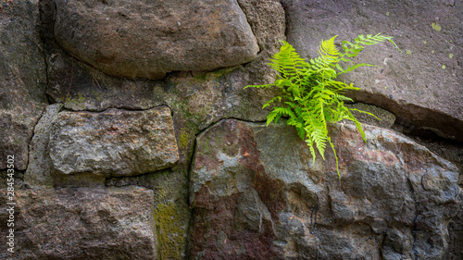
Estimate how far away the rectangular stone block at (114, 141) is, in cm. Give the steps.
Edges: (48, 146), (176, 140)
True size ~ 27.9 cm
Apparent size = sqrt((176 - 48)**2 + (146 - 140)**2) = 128 px
Focal length ~ 620 px
Distance from the camera = focal length * true size / apparent size = 620 * 27.9 / 128 = 135.1 cm
